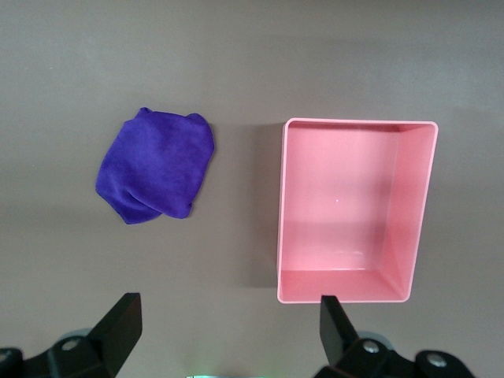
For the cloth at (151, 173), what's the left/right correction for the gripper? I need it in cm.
Left: 17.3 cm
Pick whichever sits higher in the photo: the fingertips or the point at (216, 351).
The fingertips
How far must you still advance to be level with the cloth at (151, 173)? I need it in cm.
40.3 cm
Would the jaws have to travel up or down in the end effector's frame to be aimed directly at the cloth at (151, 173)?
Up
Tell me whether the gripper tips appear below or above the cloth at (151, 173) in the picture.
Below
